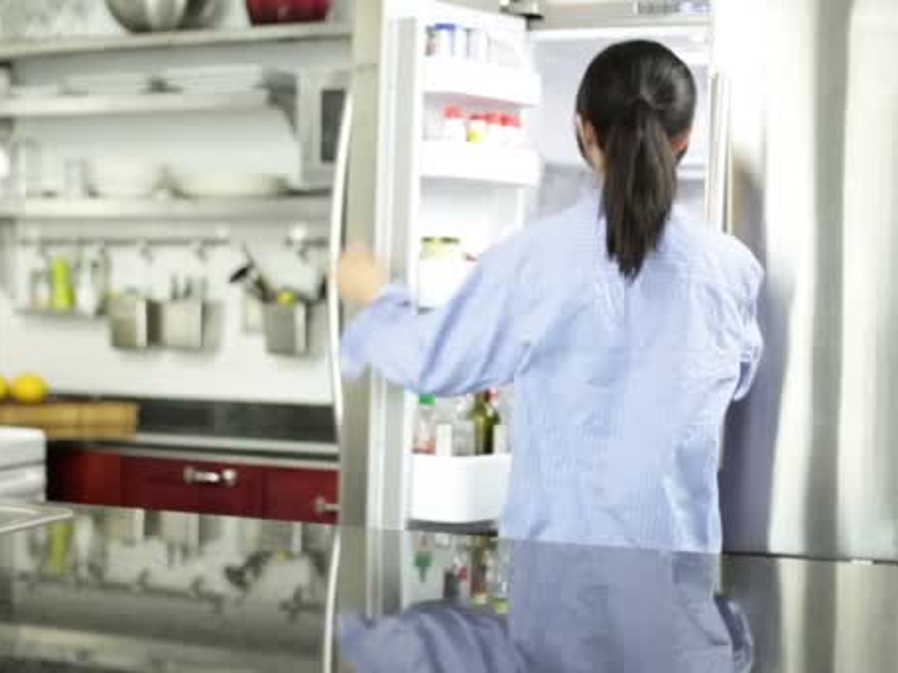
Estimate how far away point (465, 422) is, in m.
3.14
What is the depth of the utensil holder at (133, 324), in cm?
462.9
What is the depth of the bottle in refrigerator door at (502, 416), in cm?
323.6
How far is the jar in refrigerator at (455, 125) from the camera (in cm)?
306.1
